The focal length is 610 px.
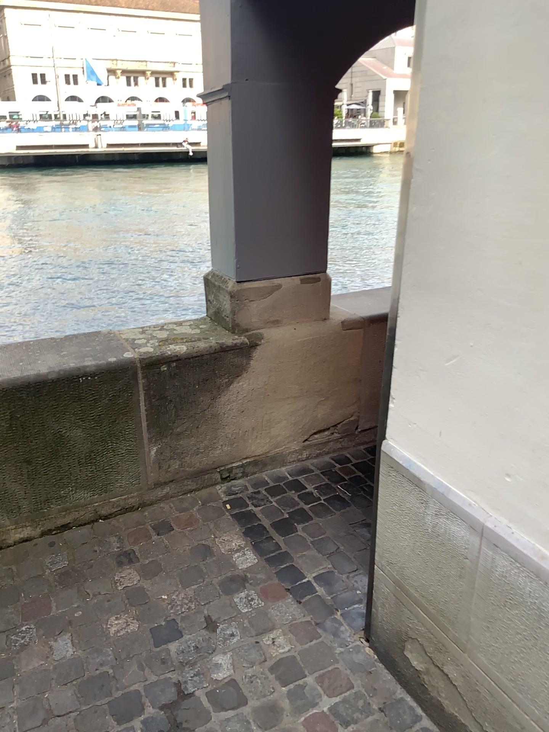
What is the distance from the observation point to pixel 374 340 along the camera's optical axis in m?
2.92

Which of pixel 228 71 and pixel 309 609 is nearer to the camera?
pixel 309 609

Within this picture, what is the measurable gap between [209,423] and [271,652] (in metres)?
1.04

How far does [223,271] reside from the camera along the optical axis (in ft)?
8.87

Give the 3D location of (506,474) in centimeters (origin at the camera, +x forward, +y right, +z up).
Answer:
(129, 49, -25)

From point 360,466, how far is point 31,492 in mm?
1466

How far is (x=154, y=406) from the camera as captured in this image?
2.50 m

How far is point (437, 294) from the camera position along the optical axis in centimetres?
140

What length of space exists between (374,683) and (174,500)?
1188mm

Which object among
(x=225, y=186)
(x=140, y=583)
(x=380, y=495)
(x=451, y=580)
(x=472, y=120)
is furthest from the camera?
(x=225, y=186)

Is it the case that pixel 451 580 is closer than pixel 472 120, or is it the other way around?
pixel 472 120

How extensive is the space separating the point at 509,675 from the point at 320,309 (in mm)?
1762

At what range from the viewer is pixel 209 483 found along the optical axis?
2.75m

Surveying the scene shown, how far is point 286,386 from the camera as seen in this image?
2.80 metres

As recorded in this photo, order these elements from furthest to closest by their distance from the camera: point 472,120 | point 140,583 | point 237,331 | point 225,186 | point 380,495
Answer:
point 237,331 > point 225,186 > point 140,583 > point 380,495 > point 472,120

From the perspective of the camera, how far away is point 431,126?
4.45ft

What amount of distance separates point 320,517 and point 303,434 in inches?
20.0

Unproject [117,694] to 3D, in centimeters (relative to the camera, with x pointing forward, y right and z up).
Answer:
(175, -45, -97)

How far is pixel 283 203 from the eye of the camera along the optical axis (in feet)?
8.46

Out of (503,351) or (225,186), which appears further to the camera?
(225,186)

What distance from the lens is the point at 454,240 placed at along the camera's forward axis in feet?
4.35

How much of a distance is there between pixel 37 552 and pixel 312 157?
193 cm

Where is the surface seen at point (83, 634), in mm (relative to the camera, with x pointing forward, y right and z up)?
(1964, -615, -894)
